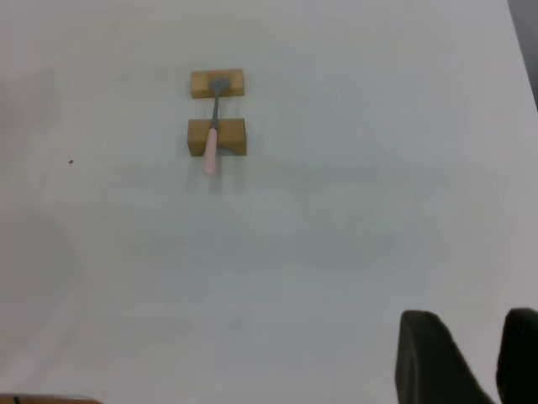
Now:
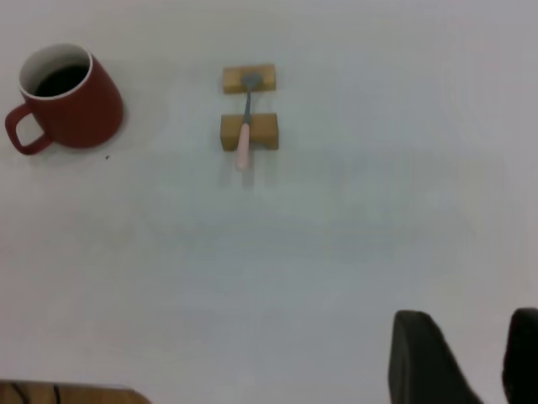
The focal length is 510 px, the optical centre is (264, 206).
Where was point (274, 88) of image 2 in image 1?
[242, 93]
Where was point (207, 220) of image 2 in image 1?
[173, 225]
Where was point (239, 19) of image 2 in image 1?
[208, 24]
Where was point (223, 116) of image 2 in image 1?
[190, 121]
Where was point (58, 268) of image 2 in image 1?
[17, 276]
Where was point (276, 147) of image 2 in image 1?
[244, 153]
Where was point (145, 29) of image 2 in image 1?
[111, 31]
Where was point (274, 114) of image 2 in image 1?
[242, 120]
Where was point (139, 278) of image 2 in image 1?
[102, 285]
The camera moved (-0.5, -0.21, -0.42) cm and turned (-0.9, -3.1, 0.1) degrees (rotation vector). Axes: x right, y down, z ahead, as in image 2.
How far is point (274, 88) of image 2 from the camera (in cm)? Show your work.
In image 1: (242, 93)
Lens distortion: small
Corrected for the turn = (242, 93) rotated by (0.9, 3.1, -0.1) degrees = (269, 85)
Disparity in x = 269 - 274 = -5 px, too small to triangulate
Depth by eye ≈ 61.7 cm
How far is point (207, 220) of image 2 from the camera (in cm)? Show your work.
In image 1: (173, 225)
Lens distortion: small
Corrected for the turn = (173, 225) rotated by (0.9, 3.1, -0.1) degrees = (201, 217)
Disparity in x = 201 - 207 = -6 px, too small to triangulate
Depth by eye ≈ 54.0 cm
